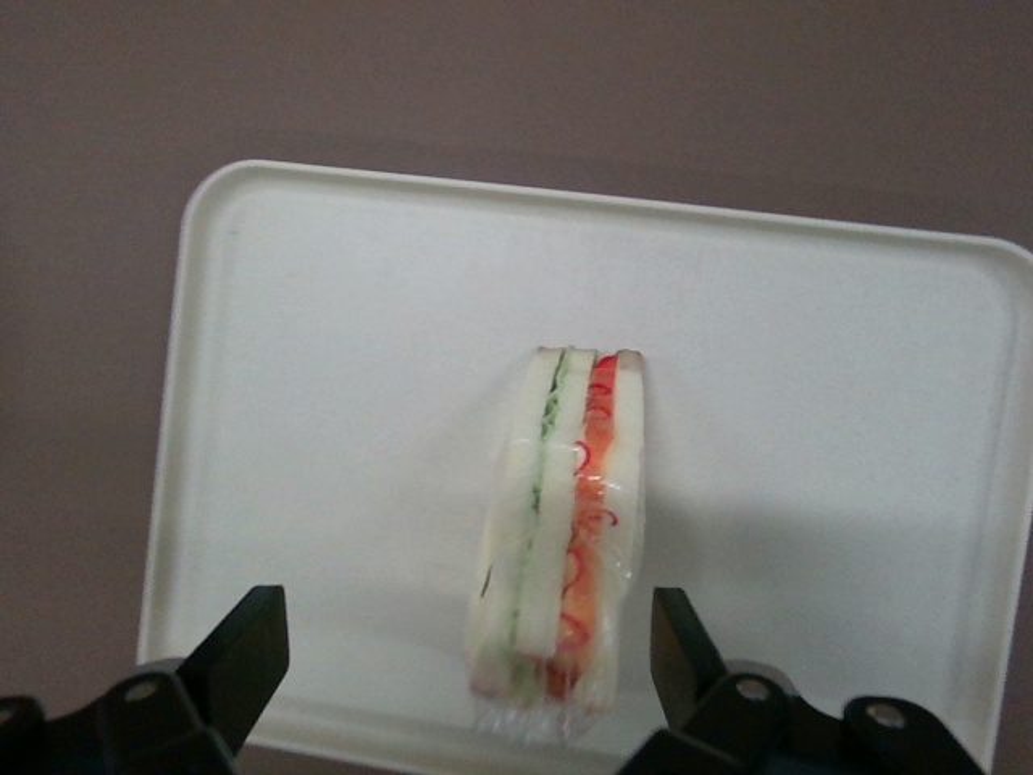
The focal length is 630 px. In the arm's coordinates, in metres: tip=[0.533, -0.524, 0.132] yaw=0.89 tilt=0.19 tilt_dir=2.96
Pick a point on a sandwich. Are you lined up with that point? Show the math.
Sandwich: pixel (565, 535)
Going straight down, the gripper lands at: (496, 552)
Error right in the image ≈ 0.023 m
Error up in the image ≈ 0.006 m
Image right, in the arm's axes = (cos(yaw), sin(yaw)) = (cos(0.89), sin(0.89)) = (0.629, 0.777)
Image up, in the arm's axes = (-sin(yaw), cos(yaw)) = (-0.777, 0.629)
Move = error right × image right + error up × image up = 0.023 × (0.629, 0.777) + 0.006 × (-0.777, 0.629) = (0.010, 0.022) m
Target = tip + move = (0.533, -0.524) + (0.010, 0.022) = (0.543, -0.502) m
Length of the move = √(0.010² + 0.022²) = 0.024 m
Lined up (within 0.02 m)? 0.024 ≥ 0.02, so no
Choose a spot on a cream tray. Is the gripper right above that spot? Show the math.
Cream tray: pixel (325, 406)
Going straight down, the gripper lands at: (496, 552)
Error right in the image ≈ -0.089 m
Error up in the image ≈ 0.049 m
Image right, in the arm's axes = (cos(yaw), sin(yaw)) = (cos(0.89), sin(0.89)) = (0.629, 0.777)
Image up, in the arm's axes = (-sin(yaw), cos(yaw)) = (-0.777, 0.629)
Move = error right × image right + error up × image up = -0.089 × (0.629, 0.777) + 0.049 × (-0.777, 0.629) = (-0.094, -0.038) m
Target = tip + move = (0.533, -0.524) + (-0.094, -0.038) = (0.439, -0.562) m
Length of the move = √((-0.094)² + (-0.038)²) = 0.101 m
Lined up (within 0.02 m)? 0.101 ≥ 0.02, so no
